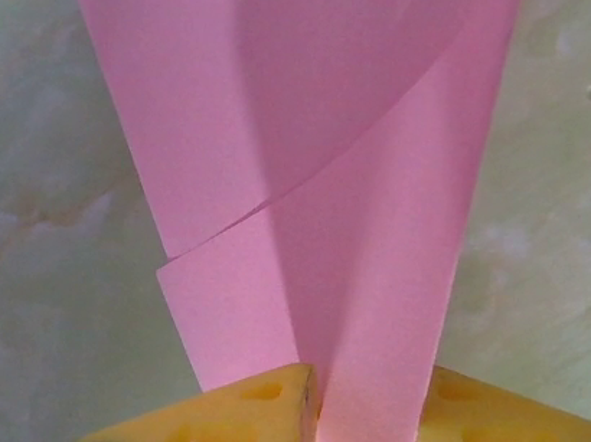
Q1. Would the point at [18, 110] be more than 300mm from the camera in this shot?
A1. No.

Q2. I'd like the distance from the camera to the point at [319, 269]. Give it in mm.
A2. 113mm.

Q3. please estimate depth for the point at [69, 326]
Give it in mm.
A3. 131mm.

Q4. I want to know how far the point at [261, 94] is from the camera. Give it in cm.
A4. 11.8cm.

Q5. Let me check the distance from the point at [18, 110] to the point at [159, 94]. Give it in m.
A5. 0.036m.

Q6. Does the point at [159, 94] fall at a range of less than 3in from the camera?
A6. No.

